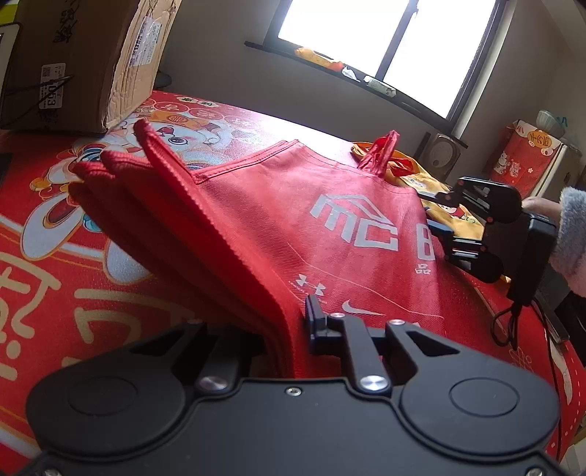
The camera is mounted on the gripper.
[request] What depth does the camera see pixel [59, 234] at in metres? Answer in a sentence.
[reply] The distance from the camera to pixel [59, 234] comes out to 0.142 m.
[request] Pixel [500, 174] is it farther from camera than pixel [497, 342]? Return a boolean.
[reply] True
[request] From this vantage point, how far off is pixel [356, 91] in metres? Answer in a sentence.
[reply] Seen from the camera, pixel [356, 91] lies at a depth of 1.319 m.
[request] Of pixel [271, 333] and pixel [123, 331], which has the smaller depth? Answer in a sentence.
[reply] Of pixel [271, 333] and pixel [123, 331], the shallower in depth is pixel [271, 333].
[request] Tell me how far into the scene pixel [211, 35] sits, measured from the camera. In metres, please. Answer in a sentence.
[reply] In this image, the depth of pixel [211, 35] is roughly 1.009 m.
